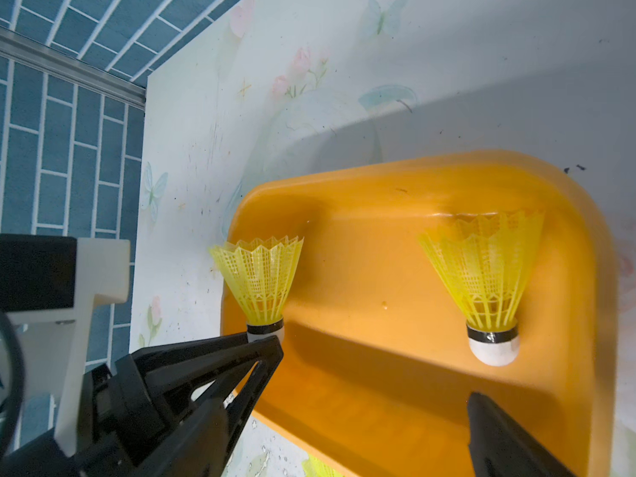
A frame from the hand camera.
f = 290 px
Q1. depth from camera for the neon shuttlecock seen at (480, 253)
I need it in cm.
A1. 14.8

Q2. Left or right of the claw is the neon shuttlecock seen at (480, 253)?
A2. right

